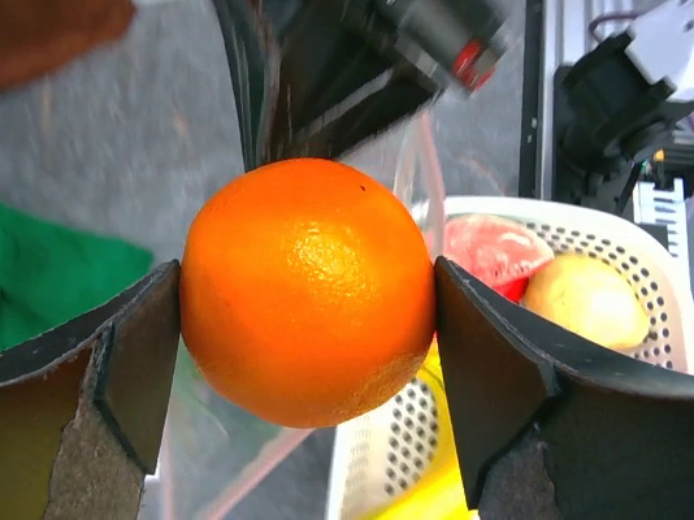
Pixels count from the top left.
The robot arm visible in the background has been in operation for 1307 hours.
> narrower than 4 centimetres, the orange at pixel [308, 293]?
No
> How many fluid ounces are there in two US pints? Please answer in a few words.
32 US fluid ounces
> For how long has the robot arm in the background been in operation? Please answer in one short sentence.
The robot arm has been in operation for 1307 hours.
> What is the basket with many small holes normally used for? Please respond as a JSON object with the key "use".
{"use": "holding or storing items"}
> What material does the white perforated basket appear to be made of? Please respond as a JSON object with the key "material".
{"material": "plastic"}
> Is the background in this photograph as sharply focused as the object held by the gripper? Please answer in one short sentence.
No, the background is blurrier than the object held by the gripper.
